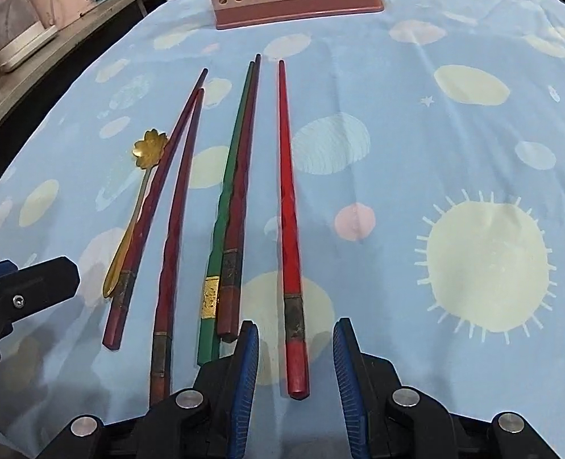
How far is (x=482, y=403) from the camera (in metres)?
0.10

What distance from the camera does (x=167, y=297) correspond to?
0.15 m

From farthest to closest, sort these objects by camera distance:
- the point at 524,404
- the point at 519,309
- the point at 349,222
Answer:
the point at 349,222
the point at 519,309
the point at 524,404

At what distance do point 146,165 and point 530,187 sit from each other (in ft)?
0.73

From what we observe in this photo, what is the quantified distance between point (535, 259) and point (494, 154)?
63 millimetres

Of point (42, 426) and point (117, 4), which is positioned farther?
point (117, 4)

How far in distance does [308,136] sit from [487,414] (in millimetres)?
164

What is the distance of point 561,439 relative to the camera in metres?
0.08

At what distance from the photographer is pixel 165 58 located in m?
0.32

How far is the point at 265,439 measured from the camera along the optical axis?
108 millimetres

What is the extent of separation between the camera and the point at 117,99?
0.967 ft

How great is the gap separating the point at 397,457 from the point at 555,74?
282 millimetres

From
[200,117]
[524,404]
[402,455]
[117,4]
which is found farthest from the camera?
[117,4]

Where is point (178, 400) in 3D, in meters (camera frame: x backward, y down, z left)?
(-0.075, 0.041, 0.025)

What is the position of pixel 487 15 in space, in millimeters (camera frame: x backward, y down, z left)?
(-265, -222, -205)

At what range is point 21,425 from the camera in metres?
0.12

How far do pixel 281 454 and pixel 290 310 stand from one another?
0.180 ft

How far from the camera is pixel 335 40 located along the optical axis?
0.26 metres

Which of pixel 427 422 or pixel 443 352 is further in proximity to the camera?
pixel 443 352

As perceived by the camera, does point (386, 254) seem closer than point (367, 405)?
No

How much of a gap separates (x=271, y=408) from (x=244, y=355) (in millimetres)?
33

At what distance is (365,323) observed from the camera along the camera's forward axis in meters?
0.13

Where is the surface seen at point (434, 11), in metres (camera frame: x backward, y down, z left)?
(-0.278, -0.220, -0.148)
